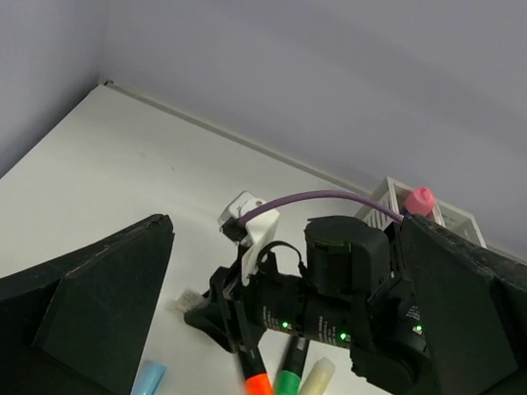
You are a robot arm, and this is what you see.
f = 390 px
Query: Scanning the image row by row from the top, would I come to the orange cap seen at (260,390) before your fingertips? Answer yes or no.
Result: No.
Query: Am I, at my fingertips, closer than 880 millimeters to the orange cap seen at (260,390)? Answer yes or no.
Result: Yes.
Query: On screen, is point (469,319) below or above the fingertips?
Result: Below.
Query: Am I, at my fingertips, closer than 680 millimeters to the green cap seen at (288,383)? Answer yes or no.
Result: Yes.
